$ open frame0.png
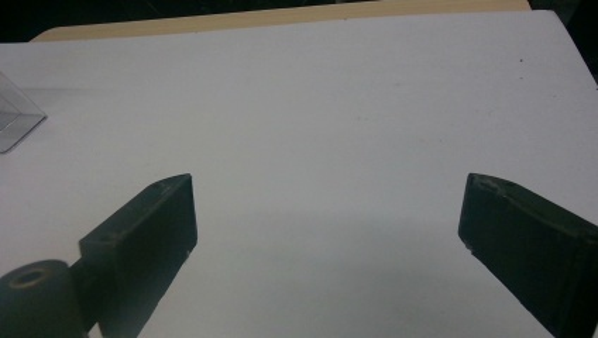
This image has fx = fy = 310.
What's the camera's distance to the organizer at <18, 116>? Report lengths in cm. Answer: 34.2 cm.
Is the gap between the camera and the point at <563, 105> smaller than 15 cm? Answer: Nope.
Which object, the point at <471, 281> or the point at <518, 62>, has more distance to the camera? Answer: The point at <518, 62>.
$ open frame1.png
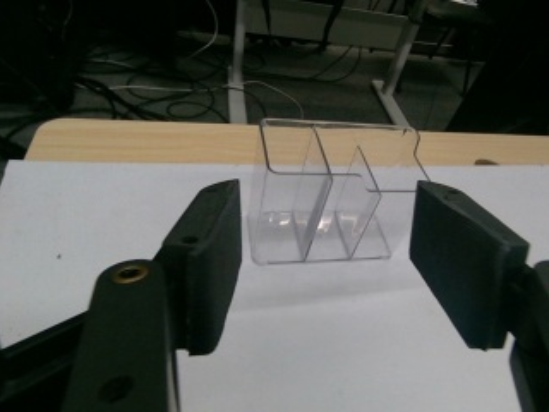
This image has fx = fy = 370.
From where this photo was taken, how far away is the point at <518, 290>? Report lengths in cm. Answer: 7.1 cm.
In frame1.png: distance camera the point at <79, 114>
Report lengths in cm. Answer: 138.4 cm.
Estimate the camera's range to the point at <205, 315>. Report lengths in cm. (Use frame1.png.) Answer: 7.8 cm.
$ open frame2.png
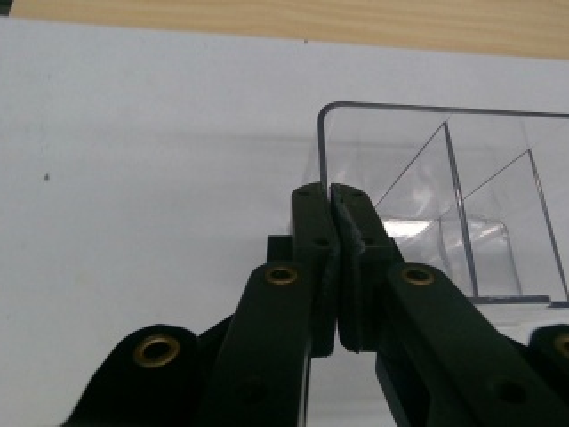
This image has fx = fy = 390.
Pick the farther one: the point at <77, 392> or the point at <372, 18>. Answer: The point at <372, 18>.
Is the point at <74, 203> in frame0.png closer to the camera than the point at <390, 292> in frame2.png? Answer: Nope.
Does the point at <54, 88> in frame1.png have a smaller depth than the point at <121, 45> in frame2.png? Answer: Nope.
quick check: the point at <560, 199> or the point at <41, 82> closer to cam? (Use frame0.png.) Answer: The point at <560, 199>.
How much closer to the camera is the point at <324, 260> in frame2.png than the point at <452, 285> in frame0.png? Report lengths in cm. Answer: 7.1 cm.
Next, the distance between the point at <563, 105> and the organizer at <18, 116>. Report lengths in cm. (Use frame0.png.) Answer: 51.7 cm.
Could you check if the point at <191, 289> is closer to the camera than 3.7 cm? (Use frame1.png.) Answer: Nope.
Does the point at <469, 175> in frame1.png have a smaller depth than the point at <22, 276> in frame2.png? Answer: Nope.
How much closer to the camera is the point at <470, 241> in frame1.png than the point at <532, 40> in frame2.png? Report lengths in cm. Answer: 21.0 cm.
